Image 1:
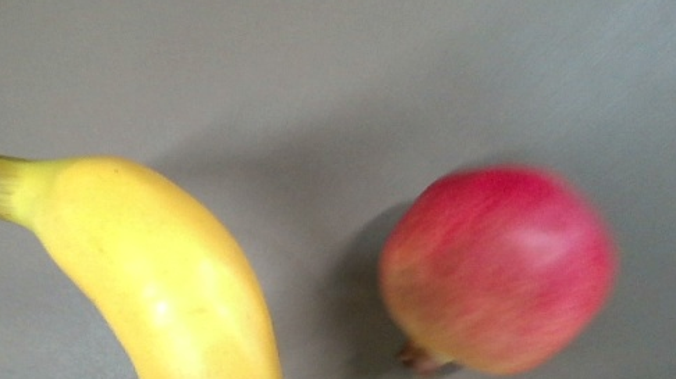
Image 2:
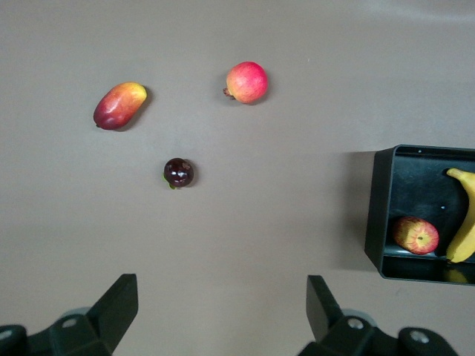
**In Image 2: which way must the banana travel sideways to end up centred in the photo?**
left

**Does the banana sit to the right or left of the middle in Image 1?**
left

